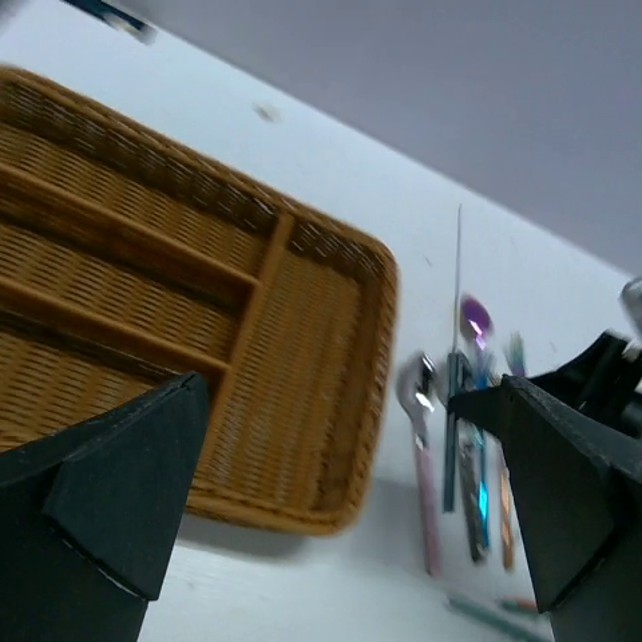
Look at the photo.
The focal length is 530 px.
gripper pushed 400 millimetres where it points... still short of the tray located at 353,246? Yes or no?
No
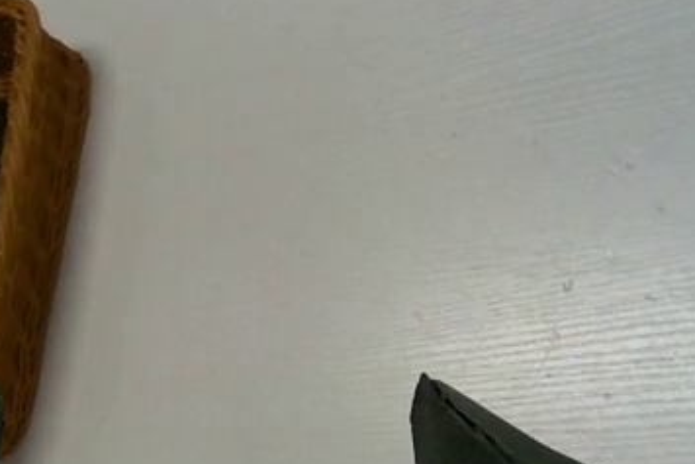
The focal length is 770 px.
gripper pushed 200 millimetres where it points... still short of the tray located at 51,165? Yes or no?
Yes
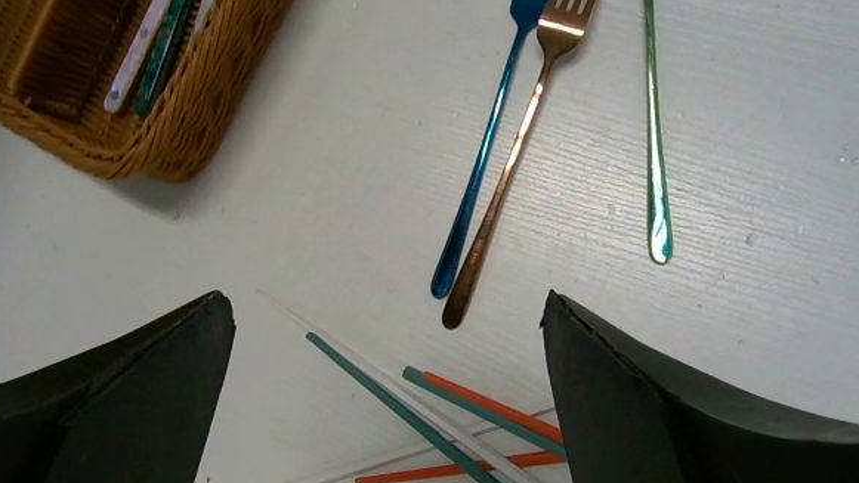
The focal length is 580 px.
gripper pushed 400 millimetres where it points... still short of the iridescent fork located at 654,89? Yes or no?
No
